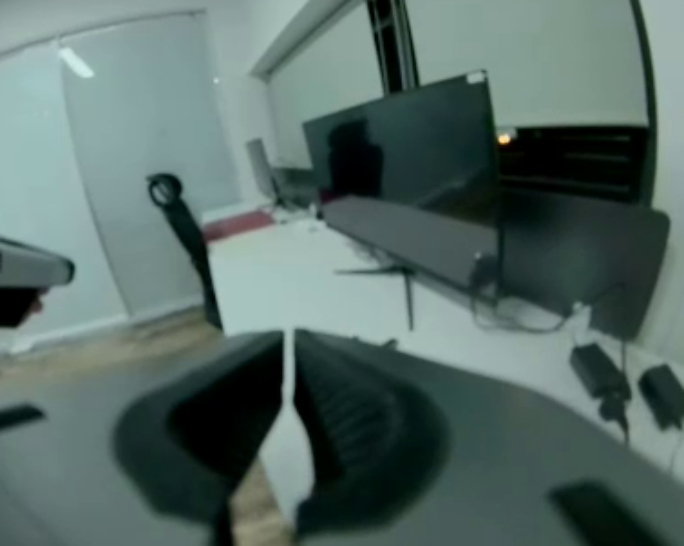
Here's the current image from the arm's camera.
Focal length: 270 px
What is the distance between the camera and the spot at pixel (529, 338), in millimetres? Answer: 504
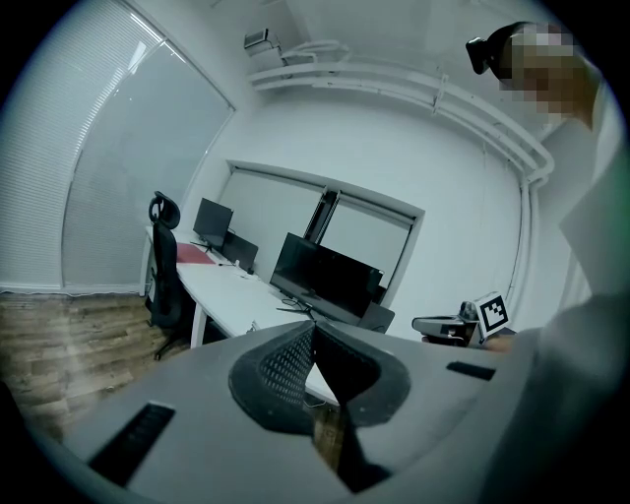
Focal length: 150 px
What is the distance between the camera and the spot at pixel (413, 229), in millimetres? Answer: 1080
